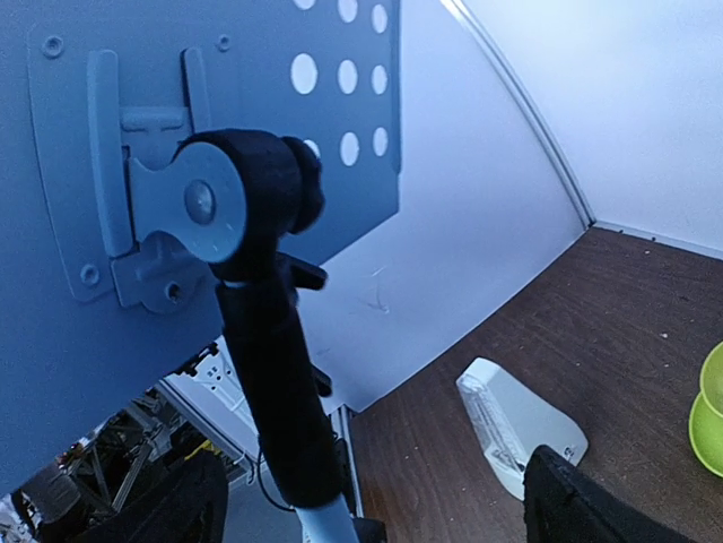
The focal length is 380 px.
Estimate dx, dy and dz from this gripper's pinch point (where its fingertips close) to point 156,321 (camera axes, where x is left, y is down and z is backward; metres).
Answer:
(0.071, -0.037, -0.021)

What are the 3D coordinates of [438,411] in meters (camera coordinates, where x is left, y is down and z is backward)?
(-0.127, 0.252, -0.642)

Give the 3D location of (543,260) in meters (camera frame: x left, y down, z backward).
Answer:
(-0.403, -0.019, -0.813)

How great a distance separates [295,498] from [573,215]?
904 millimetres

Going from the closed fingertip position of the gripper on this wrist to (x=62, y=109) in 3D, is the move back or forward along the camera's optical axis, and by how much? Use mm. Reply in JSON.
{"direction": "back", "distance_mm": 21}

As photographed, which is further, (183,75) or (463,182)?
(463,182)

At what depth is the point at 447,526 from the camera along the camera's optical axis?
0.43 metres

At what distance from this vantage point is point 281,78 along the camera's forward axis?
149mm

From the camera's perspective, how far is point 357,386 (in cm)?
84.4

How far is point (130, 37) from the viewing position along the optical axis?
84mm

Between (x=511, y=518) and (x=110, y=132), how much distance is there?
517mm

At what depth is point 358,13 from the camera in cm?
18.9

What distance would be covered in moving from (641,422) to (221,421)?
82.6cm

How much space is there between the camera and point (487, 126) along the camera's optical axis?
0.74 metres

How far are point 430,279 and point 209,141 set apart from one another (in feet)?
2.46

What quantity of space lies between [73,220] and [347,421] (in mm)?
793

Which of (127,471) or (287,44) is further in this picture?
(127,471)

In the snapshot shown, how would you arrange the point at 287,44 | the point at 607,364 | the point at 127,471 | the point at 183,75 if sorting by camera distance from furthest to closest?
the point at 127,471 → the point at 607,364 → the point at 287,44 → the point at 183,75

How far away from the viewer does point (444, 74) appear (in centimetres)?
70.6

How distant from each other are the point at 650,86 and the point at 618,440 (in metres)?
0.49

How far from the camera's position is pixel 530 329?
2.156ft

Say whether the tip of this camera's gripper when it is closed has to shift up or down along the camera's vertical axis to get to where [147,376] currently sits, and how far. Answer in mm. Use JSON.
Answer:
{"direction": "up", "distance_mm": 19}

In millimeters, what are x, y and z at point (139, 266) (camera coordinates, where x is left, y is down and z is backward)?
(69, -1, -102)

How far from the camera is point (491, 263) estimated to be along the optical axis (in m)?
0.82

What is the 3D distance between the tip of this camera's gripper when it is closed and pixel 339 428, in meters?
0.75

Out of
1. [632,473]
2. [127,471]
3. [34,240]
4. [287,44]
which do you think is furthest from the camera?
[127,471]

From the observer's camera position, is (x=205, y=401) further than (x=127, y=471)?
No
